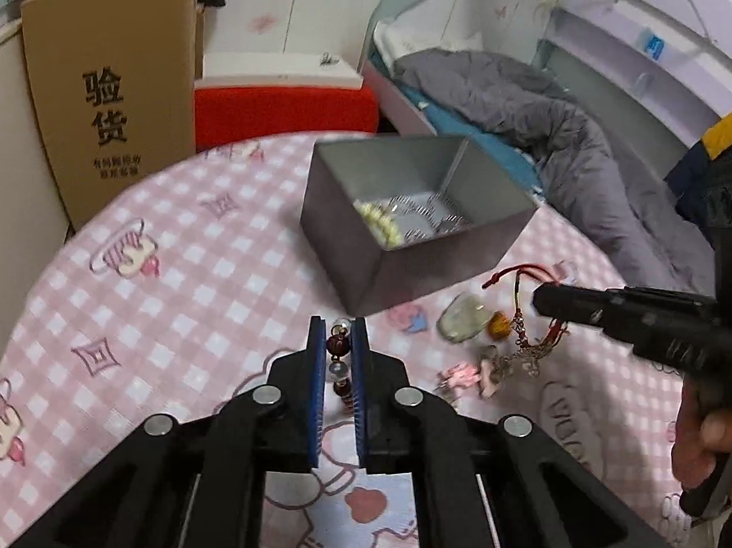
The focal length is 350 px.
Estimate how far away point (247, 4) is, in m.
1.175
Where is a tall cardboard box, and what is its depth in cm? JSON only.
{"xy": [108, 42], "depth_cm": 57.1}
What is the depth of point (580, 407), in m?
0.190
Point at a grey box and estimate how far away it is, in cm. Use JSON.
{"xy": [371, 278], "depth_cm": 18.4}
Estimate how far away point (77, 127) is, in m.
0.689
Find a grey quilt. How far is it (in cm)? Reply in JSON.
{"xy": [606, 191], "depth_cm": 69.3}
